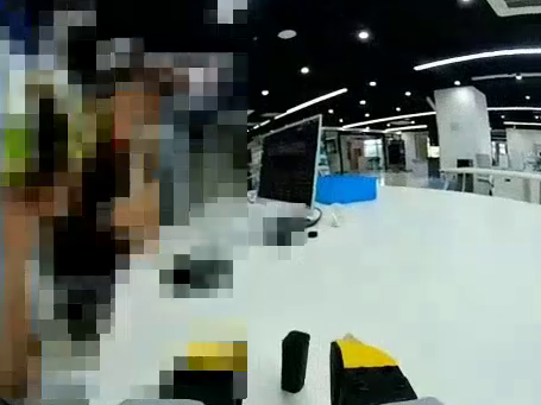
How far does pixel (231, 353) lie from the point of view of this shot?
About 0.084 m from the camera.
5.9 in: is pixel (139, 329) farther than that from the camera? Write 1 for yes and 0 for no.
1
